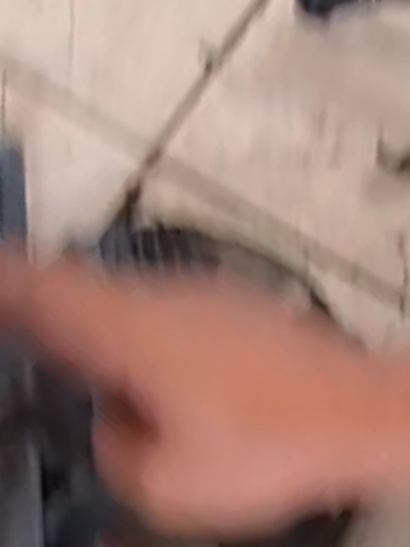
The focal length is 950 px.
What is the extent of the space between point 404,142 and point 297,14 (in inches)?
5.18

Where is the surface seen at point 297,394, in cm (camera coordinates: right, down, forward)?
(2.9, 3.8, 29.7)

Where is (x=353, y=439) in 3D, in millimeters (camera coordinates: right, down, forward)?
(46, 51, 291)

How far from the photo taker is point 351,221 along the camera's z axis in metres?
0.704

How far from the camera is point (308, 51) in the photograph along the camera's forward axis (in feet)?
2.417

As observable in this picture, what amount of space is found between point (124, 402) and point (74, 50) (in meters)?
0.519

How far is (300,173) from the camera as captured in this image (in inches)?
28.66

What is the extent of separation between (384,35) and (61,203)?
0.283 meters

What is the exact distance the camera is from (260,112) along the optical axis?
0.744 metres

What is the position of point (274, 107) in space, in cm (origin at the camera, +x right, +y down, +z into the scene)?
(5.5, -13.0, 74.2)

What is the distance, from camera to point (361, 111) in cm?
72.5

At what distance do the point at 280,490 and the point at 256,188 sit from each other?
45.9cm

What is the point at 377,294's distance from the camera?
0.698 meters

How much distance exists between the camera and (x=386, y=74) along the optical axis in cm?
72.2

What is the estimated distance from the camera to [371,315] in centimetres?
70.1

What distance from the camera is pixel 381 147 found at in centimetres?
71.7

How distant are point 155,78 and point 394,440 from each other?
52.4cm

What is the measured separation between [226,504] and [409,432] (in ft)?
0.200
